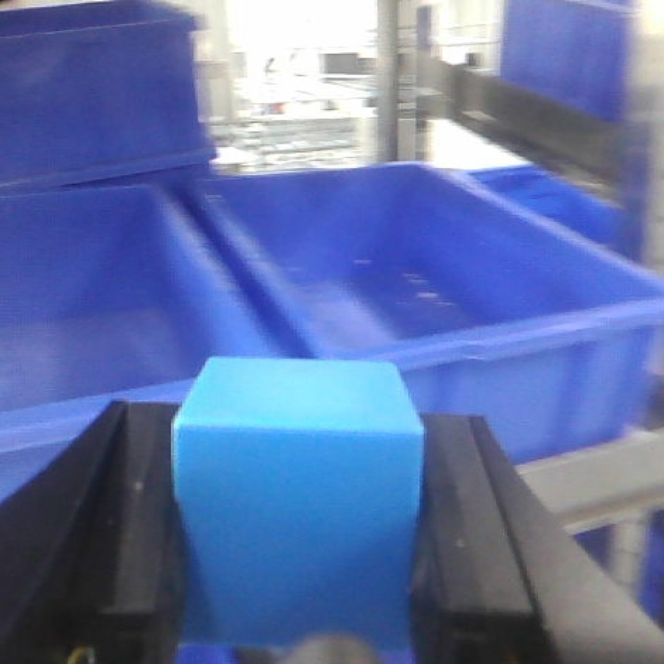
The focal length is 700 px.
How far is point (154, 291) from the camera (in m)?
0.92
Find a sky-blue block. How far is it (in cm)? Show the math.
Position in the image: (298, 452)
Endpoints: (178, 500), (416, 506)
Apparent span = √((416 − 178)² + (506 − 500)²) = 238 px
Real span ≈ 3.4 cm
Depth = focal length × real span / apparent span = 700 × 3.4 / 238 = 10.0 cm
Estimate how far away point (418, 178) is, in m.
0.95
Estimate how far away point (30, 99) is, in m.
0.80
